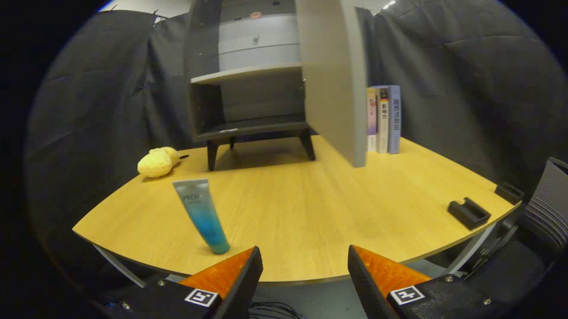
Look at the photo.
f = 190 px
From where the picture was taken, the wooden table seen at x=326, y=214 is about 29.3 centimeters away.
The camera sees the spot at pixel x=319, y=122 at a depth of 35.5 centimeters.
The estimated depth of the spot at pixel x=180, y=226 from the camera is 29.6 centimeters.
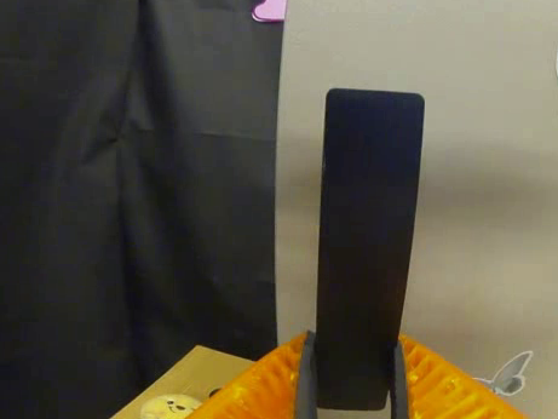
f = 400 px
From where the picture was taken, the black vertical handle seen at x=369, y=230 is about 12.3 centimeters away.
The camera sees the spot at pixel x=230, y=188 at a depth of 87.4 centimeters.
The estimated depth of the spot at pixel x=414, y=105 from the camera is 11.0 centimeters.
